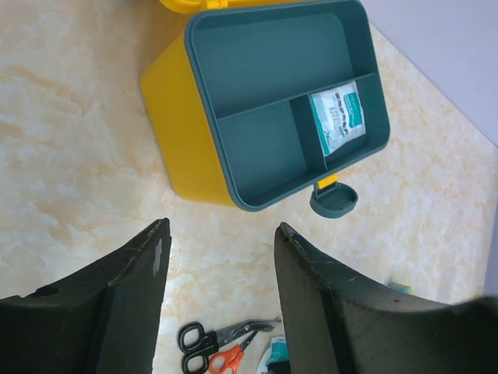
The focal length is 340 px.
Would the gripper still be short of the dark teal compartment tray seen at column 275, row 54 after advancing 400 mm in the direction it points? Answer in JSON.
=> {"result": false}
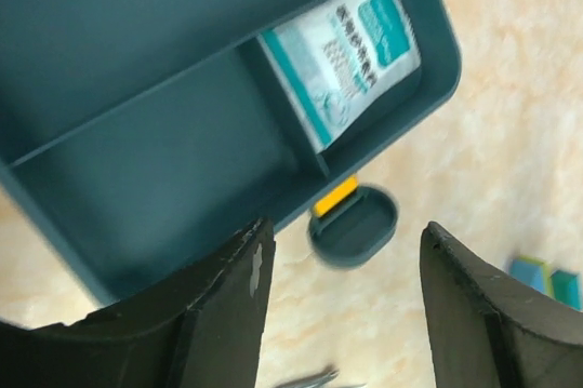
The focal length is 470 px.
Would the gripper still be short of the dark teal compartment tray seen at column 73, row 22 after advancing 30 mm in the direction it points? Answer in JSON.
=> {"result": true}
